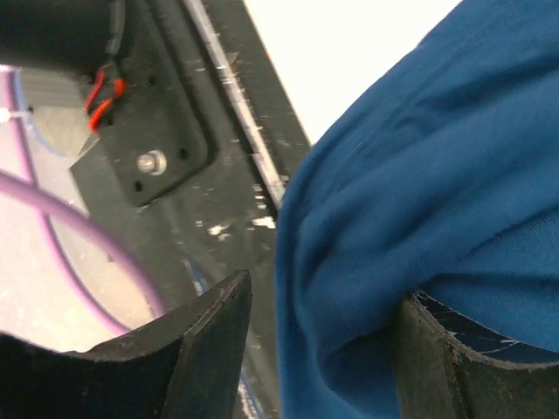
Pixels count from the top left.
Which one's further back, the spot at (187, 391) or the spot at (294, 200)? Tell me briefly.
Farther: the spot at (294, 200)

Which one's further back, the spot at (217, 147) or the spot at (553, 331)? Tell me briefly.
Farther: the spot at (217, 147)

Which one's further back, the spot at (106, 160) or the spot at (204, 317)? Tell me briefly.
Farther: the spot at (106, 160)

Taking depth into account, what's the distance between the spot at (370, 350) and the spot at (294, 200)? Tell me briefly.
Straight line: 2.5 inches.

